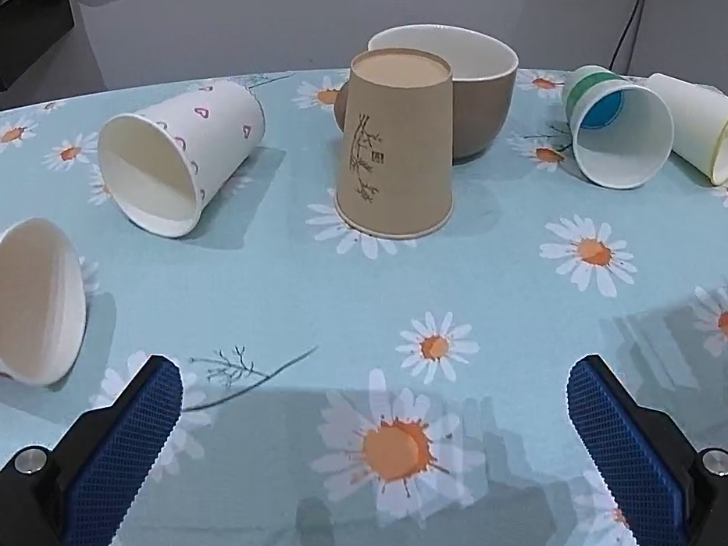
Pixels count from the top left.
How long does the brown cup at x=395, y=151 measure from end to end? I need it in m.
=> approximately 0.101 m
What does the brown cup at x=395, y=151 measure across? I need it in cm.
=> approximately 5.7 cm
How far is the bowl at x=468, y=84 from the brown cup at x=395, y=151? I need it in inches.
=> approximately 2.7 in
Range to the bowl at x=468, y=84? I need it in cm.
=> approximately 26.1 cm
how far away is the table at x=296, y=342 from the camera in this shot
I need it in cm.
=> approximately 20.9 cm
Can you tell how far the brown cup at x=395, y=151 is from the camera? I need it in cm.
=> approximately 23.2 cm
